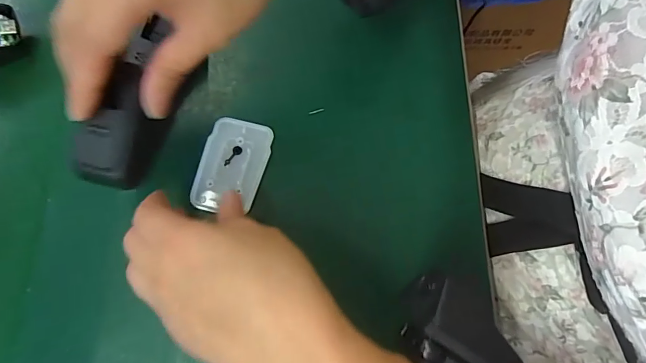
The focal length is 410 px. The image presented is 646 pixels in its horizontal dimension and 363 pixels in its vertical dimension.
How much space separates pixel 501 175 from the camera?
30.4 centimetres

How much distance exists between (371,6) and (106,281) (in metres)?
0.246

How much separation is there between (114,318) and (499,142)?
29.6 centimetres

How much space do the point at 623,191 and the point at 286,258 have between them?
0.151 metres

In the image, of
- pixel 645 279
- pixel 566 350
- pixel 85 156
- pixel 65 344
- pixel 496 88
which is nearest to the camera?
pixel 645 279

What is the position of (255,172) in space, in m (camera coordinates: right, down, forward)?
(-0.047, -0.006, 0.288)

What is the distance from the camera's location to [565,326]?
277 mm

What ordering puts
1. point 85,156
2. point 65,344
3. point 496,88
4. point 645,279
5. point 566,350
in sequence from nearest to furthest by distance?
1. point 645,279
2. point 85,156
3. point 65,344
4. point 566,350
5. point 496,88

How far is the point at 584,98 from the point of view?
0.648 ft

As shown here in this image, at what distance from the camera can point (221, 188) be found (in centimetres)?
28.4

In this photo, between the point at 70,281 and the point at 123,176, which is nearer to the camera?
the point at 123,176

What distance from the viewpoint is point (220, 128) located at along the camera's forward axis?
0.297 meters

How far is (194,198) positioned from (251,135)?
60 mm

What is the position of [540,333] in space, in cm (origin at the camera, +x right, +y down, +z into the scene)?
(15.4, 10.7, 29.0)

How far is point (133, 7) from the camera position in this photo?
18.5 centimetres

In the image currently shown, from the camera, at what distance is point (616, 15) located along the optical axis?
18.5cm

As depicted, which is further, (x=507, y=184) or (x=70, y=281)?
(x=507, y=184)

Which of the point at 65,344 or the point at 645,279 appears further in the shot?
the point at 65,344

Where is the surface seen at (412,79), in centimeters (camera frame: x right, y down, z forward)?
(7.1, -8.0, 32.3)

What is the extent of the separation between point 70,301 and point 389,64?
0.279 metres

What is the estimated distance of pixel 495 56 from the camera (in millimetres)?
955

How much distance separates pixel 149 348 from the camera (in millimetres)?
253

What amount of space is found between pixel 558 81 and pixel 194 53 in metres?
0.199
